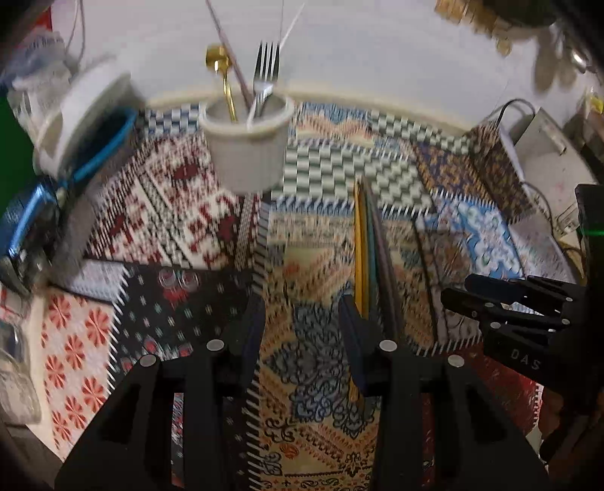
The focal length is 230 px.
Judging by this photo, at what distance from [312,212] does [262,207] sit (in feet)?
0.18

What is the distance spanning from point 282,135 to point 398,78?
264mm

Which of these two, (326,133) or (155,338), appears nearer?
(155,338)

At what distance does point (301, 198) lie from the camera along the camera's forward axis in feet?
0.83

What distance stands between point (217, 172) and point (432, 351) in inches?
11.37

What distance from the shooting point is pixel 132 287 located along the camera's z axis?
183 mm

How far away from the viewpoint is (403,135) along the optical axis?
1.125ft

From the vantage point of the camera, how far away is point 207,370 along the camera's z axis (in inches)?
2.45

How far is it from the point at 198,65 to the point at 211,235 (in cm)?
27.6

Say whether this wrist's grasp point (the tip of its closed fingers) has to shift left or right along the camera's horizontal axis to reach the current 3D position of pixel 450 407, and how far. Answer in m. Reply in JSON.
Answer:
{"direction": "right", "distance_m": 0.045}

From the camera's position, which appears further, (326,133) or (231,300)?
(326,133)

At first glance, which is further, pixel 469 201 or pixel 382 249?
pixel 469 201

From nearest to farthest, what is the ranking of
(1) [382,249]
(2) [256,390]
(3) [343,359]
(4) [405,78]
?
(2) [256,390] < (3) [343,359] < (1) [382,249] < (4) [405,78]

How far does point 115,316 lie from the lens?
0.17 meters

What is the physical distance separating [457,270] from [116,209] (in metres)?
0.43

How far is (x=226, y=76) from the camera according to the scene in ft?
0.61

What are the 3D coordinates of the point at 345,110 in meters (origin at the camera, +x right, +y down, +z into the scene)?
(0.069, -0.215, 0.328)

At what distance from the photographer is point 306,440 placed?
0.14 m

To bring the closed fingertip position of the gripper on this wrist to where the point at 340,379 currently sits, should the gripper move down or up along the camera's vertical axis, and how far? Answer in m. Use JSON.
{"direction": "down", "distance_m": 0.079}

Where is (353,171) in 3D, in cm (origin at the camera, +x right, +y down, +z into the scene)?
(6.5, -9.2, 28.3)

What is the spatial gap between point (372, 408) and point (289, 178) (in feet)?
0.84

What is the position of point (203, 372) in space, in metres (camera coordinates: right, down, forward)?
(-0.032, 0.041, 0.061)

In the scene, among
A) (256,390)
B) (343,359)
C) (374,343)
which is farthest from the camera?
(343,359)

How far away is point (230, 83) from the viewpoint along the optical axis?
0.29 metres

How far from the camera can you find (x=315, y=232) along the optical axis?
0.23 meters

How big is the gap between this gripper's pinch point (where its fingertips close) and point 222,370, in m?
0.07

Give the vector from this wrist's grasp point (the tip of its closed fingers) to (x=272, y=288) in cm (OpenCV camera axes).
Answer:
(-2.6, 0.5, 7.1)
